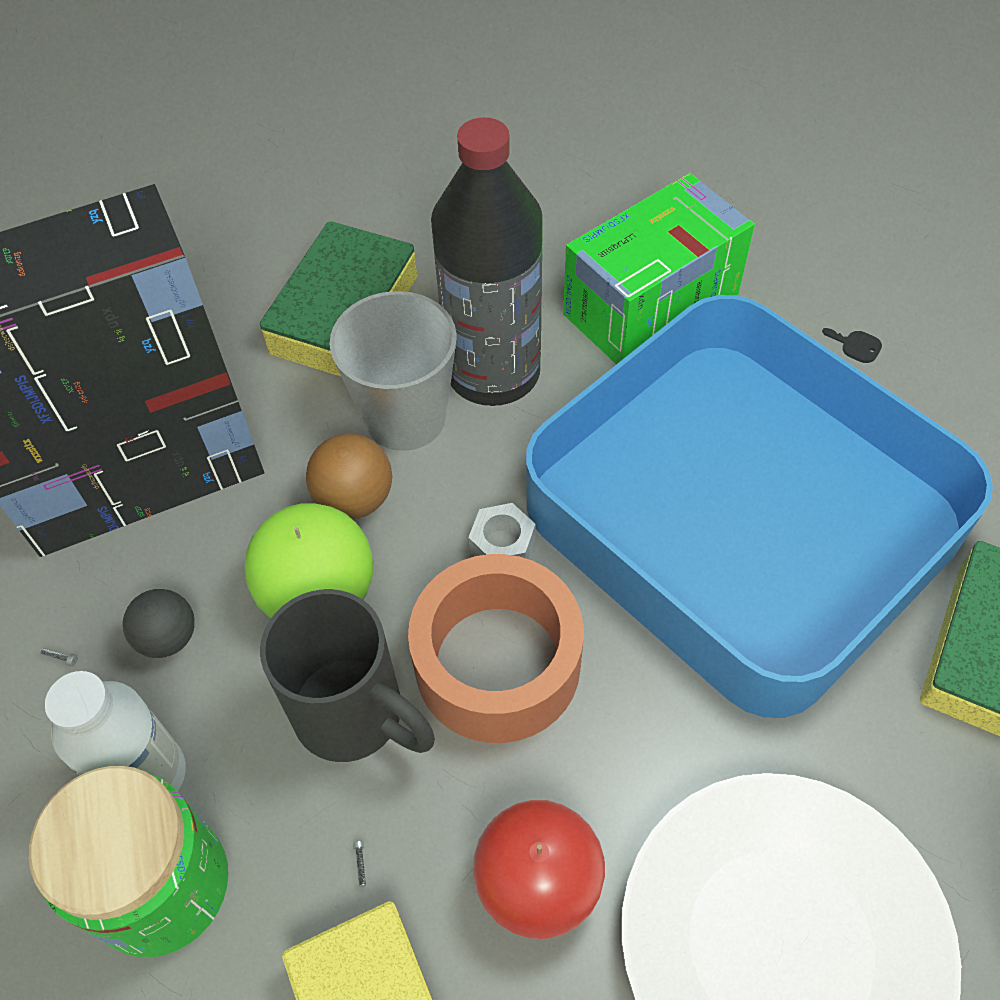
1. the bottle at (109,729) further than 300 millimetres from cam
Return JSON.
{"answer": true}
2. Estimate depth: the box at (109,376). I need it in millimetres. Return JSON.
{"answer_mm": 633}
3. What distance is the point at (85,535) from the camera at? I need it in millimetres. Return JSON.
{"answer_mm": 736}
